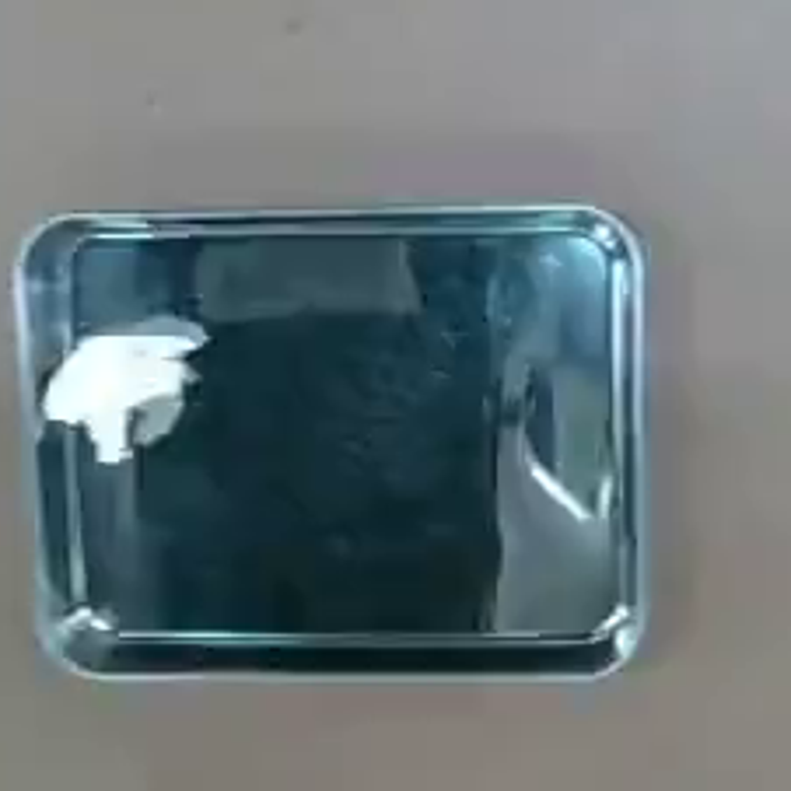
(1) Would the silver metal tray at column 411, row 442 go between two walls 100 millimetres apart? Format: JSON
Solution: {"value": false}
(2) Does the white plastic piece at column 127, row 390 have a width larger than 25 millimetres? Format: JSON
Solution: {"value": true}
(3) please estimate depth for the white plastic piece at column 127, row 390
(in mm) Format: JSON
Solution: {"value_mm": 589}
